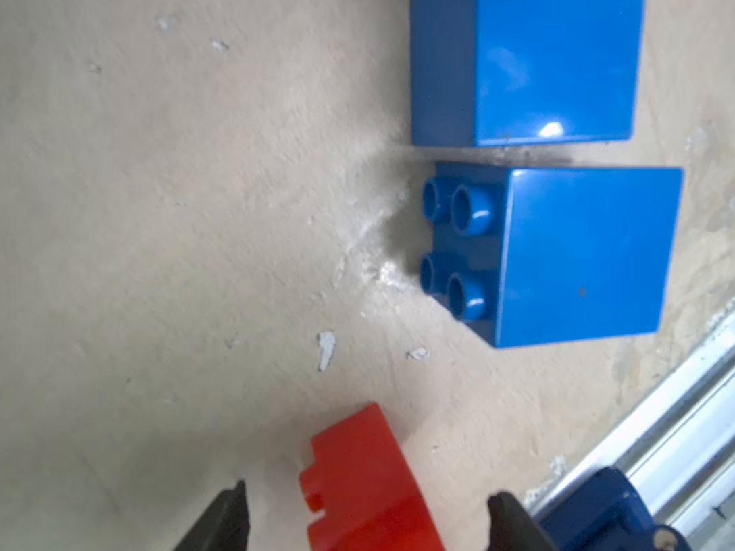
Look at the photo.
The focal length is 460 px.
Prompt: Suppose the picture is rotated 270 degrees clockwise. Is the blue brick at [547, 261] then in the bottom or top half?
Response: Top

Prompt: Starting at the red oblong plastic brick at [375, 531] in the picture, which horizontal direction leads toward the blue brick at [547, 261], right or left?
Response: Right

